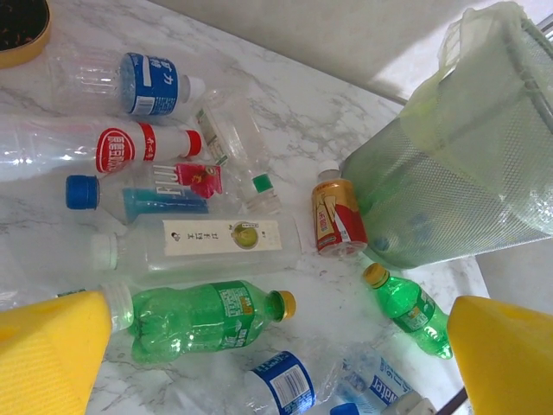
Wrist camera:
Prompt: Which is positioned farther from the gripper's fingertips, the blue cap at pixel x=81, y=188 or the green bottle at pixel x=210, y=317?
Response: the blue cap

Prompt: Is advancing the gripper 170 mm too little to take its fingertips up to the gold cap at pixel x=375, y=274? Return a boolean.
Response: true

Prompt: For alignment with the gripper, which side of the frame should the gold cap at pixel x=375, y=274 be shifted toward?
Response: left

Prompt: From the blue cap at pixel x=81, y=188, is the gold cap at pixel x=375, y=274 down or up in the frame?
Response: down

